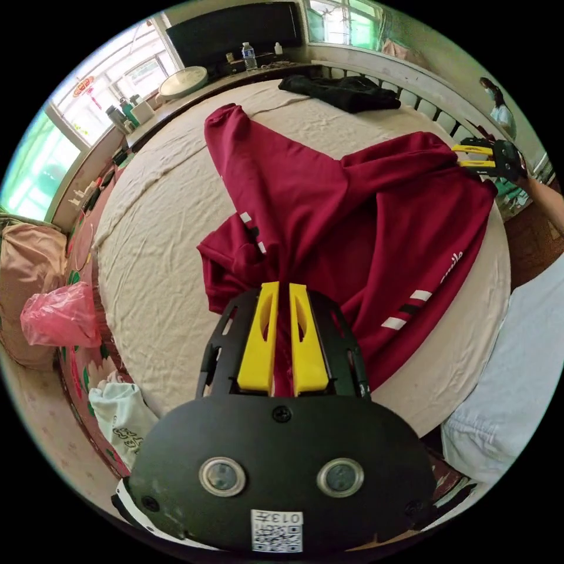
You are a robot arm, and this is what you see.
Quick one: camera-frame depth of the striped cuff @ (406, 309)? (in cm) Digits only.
17.6
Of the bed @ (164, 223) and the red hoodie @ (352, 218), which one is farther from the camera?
bed
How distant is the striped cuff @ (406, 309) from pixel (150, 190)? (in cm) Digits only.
58.4
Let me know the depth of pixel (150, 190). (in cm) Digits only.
29.5
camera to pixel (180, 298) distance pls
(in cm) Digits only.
22.6
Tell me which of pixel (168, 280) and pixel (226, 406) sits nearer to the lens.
pixel (226, 406)
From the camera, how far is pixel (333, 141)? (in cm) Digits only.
26.3
